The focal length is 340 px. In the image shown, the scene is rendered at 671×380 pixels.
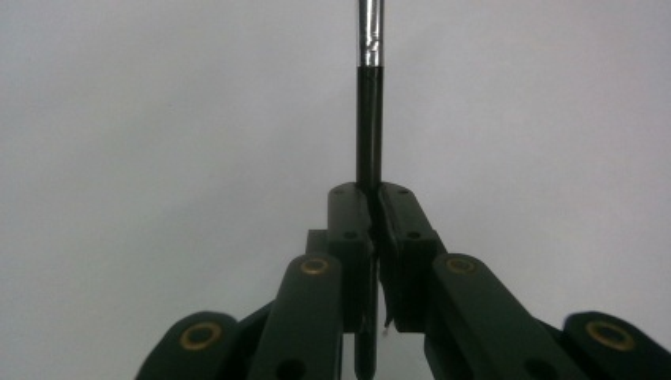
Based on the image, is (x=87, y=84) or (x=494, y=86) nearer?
(x=87, y=84)

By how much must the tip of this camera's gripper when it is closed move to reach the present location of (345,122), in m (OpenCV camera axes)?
(-0.005, -0.039, 0.049)

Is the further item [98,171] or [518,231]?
[518,231]

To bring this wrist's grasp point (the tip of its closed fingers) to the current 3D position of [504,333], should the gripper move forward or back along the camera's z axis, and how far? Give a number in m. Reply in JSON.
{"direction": "back", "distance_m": 0.063}

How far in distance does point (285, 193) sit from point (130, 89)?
82mm

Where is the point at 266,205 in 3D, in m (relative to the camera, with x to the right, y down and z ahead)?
(-0.030, 0.006, 0.147)

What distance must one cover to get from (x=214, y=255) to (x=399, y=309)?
0.090 meters

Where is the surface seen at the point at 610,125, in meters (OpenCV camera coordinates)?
(0.151, -0.036, 0.188)

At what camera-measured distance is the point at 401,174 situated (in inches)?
6.33

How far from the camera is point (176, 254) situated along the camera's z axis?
0.136m

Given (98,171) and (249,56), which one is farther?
(249,56)

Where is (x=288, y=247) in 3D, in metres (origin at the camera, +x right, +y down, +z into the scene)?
(-0.020, 0.024, 0.144)

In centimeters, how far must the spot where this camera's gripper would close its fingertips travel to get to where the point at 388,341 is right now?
5.9

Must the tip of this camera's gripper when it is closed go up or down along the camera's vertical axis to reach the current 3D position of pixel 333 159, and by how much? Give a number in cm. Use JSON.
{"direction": "up", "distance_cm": 2.2}

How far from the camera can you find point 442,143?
0.168 m

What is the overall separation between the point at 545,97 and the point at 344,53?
0.112 meters

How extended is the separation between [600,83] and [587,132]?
35 mm

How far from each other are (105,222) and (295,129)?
8.6 cm

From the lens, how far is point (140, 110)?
0.148 meters

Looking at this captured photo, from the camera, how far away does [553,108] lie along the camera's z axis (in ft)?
0.605

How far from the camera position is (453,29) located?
18.7cm

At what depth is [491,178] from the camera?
168 millimetres

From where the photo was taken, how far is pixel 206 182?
145mm

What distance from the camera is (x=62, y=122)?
0.142 metres

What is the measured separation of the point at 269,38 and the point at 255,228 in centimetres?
9.3
